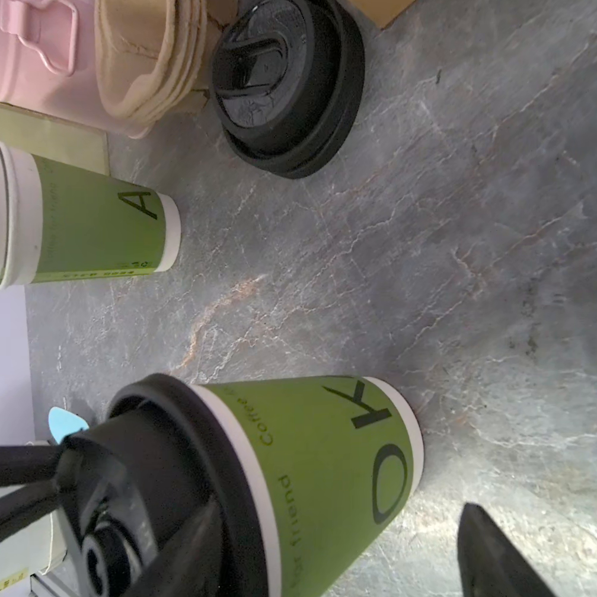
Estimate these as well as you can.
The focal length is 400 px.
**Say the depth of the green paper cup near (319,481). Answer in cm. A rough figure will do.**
About 12 cm.

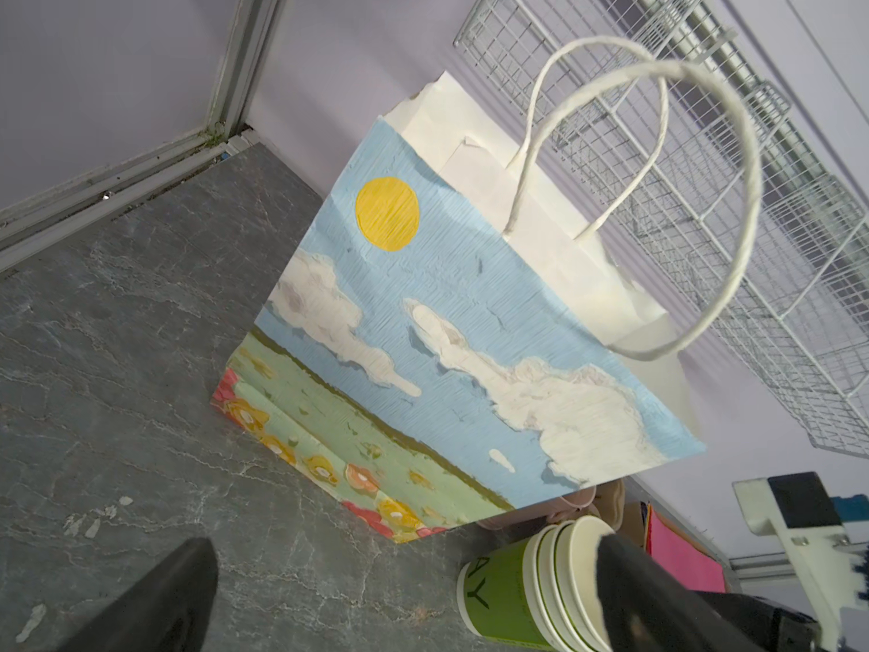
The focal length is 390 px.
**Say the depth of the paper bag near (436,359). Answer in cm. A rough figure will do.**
About 21 cm.

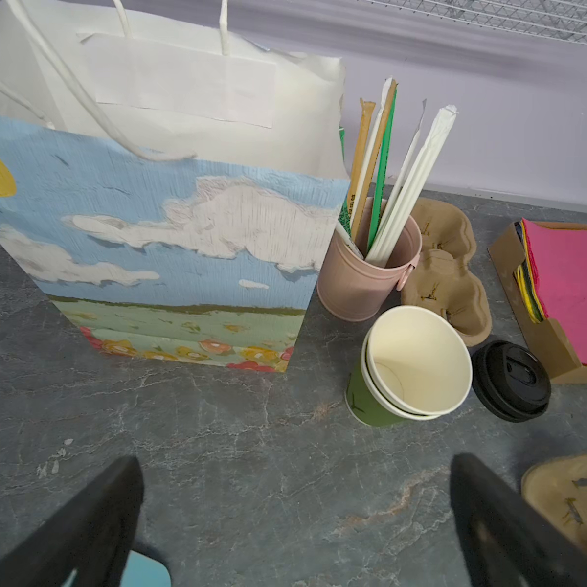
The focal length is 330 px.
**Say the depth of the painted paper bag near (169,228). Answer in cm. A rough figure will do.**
About 19 cm.

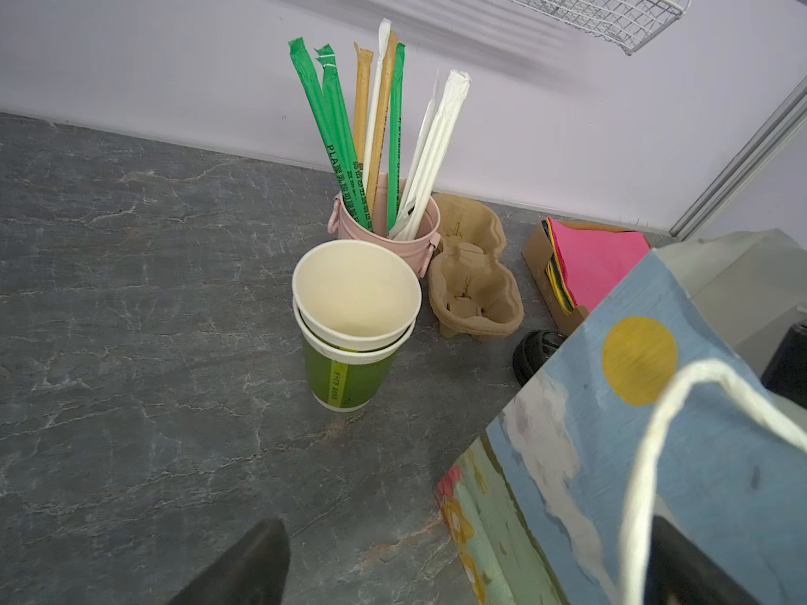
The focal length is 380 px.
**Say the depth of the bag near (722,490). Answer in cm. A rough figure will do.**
About 11 cm.

